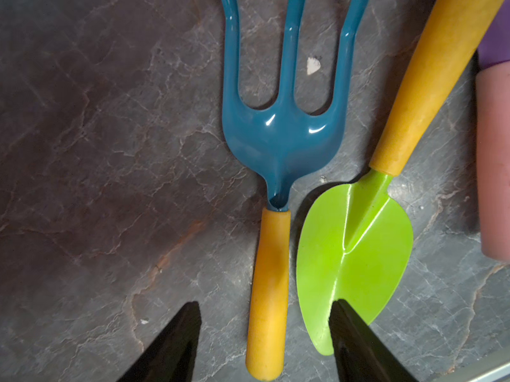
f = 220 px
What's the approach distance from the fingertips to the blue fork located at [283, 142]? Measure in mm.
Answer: around 63 millimetres
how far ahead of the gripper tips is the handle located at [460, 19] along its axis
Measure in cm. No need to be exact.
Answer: around 5 centimetres
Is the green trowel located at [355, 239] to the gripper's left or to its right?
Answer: right
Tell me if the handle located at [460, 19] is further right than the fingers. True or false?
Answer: true
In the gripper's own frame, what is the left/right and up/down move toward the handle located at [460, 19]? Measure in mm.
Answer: right: 86 millimetres / up: 108 millimetres
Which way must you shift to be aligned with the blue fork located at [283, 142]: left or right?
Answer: right
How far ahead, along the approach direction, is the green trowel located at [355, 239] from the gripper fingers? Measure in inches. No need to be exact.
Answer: around 2 inches
